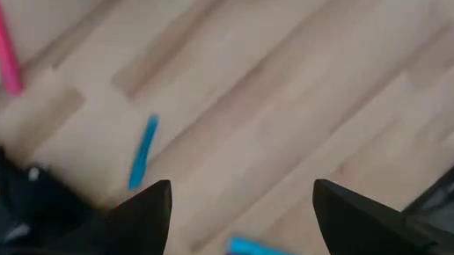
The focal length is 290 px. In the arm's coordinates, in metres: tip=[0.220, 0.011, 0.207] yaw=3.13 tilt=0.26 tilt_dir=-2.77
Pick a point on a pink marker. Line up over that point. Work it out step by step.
Pink marker: pixel (3, 42)
Where the gripper would land: (181, 113)
Gap right in the image ≈ -0.161 m
Gap up in the image ≈ 0.074 m
Image right, in the arm's axes = (cos(yaw), sin(yaw)) = (cos(3.13), sin(3.13)) = (-1.000, 0.012)
Image up, in the arm's axes = (-sin(yaw), cos(yaw)) = (-0.012, -1.000)
Move = gap right × image right + gap up × image up = -0.161 × (-1.000, 0.012) + 0.074 × (-0.012, -1.000) = (0.160, -0.076) m
New position = tip + move = (0.220, 0.011) + (0.160, -0.076) = (0.380, -0.065) m
Length of the move = √(0.160² + (-0.076)²) = 0.177 m
Lined up to begin with (within 0.02 m)? 0.177 ≥ 0.02, so no
